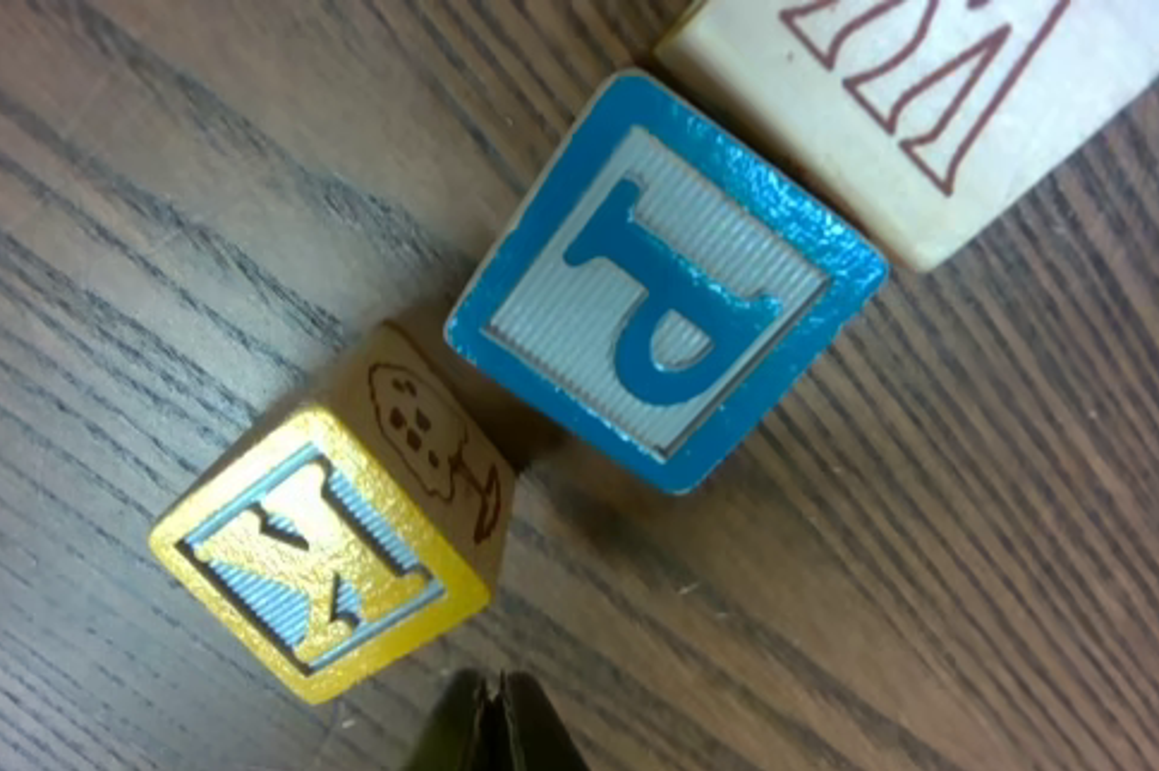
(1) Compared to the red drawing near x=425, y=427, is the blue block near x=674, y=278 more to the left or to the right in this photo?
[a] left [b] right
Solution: b
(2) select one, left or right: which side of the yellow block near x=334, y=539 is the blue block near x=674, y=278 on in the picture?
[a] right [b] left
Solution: a
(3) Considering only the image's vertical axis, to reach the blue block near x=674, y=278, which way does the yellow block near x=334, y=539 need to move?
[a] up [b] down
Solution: a
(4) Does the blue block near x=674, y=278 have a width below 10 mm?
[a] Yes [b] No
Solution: b
